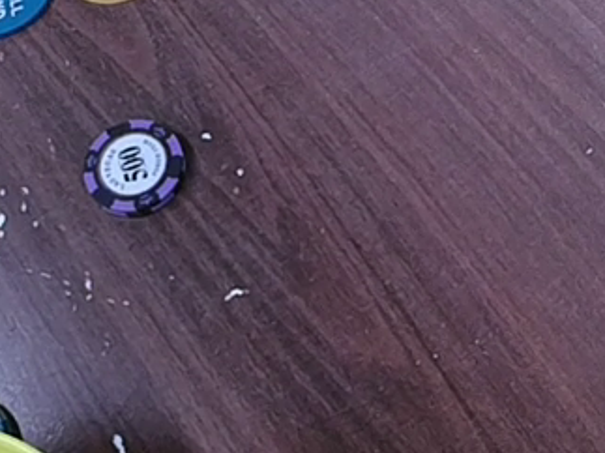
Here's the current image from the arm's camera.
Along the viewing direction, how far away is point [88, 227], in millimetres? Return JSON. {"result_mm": 237}
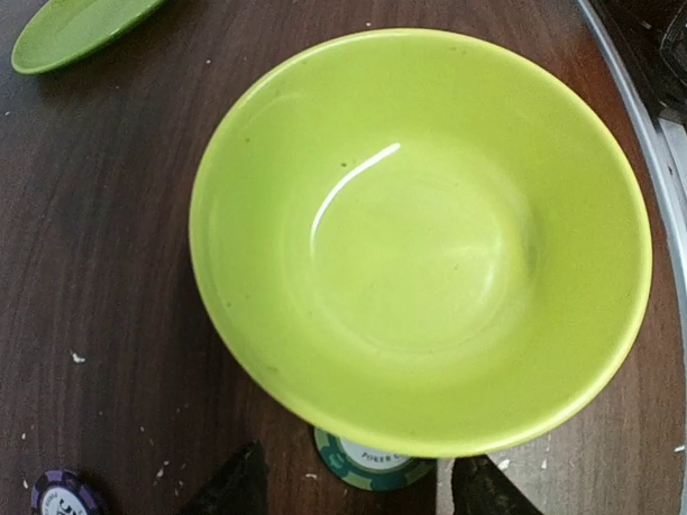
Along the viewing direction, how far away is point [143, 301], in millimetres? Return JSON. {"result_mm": 127}
